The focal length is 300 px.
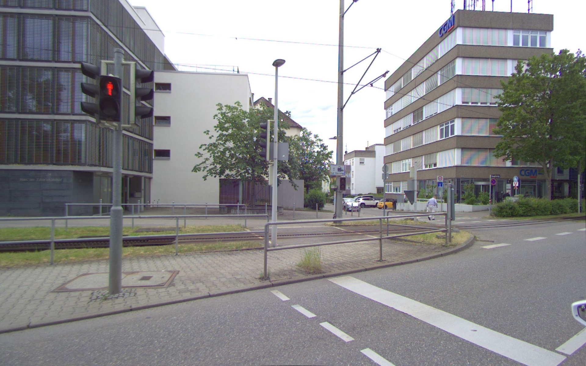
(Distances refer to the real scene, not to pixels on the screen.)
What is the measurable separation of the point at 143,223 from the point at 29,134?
12730 millimetres

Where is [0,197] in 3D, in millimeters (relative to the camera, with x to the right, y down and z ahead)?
(-14345, 572, 14619)

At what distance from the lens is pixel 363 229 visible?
12.3m

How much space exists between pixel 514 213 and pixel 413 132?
25533 millimetres

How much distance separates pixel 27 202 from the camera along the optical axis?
1475cm

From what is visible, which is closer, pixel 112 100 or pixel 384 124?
pixel 112 100

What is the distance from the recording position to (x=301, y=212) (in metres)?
20.9

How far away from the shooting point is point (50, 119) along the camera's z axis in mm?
16070

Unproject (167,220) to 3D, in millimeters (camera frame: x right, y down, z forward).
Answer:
(-5885, 1565, 13843)

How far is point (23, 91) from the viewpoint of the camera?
18.6 meters

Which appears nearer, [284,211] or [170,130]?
[284,211]

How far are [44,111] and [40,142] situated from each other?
1.63 meters

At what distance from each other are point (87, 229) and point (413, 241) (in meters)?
10.9

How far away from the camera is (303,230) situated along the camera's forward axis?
11.8 m

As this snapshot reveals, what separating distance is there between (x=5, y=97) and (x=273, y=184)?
17.0 meters

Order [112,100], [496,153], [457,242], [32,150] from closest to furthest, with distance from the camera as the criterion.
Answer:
[112,100] < [457,242] < [32,150] < [496,153]

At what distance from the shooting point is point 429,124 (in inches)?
1560

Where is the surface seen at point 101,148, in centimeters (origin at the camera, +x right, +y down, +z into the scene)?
(-1153, -208, 1791)

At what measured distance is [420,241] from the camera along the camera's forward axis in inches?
349

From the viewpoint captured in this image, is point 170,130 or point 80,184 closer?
point 80,184

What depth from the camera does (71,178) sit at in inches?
592

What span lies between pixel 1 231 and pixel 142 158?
14131 mm

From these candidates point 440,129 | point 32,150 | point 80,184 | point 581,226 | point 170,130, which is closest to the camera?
point 581,226
